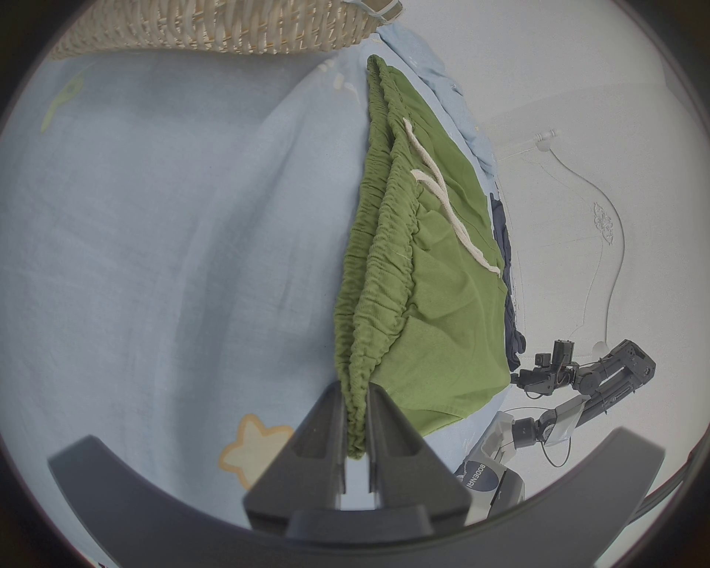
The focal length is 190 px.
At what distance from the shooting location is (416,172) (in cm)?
12.3

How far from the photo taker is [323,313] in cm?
9.0

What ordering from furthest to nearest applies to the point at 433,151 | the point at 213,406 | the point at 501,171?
1. the point at 501,171
2. the point at 433,151
3. the point at 213,406

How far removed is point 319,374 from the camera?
0.273ft

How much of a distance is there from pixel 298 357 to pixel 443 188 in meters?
0.166

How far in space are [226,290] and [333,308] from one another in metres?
0.049

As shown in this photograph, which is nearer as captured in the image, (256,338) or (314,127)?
(256,338)

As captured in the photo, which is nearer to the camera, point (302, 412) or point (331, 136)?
point (302, 412)

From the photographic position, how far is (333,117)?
0.108m

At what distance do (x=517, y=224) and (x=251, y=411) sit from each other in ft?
4.175

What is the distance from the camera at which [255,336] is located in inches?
2.65

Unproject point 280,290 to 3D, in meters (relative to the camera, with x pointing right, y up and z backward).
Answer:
(-0.031, -0.002, -0.076)

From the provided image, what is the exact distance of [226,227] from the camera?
6.3cm

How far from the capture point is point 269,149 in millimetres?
76

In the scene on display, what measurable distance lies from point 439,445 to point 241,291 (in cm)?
23.1

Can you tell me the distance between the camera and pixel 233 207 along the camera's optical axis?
65mm

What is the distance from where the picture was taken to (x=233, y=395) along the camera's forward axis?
0.057m

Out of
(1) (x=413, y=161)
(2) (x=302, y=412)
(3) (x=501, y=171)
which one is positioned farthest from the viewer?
(3) (x=501, y=171)

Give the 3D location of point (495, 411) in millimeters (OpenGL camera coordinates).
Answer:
(378, -343, -383)

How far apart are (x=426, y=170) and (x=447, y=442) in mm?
280

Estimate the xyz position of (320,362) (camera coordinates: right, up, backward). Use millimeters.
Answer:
(-16, -36, -85)

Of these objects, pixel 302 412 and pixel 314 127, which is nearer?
pixel 302 412

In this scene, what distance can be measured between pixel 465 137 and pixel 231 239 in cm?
86.3
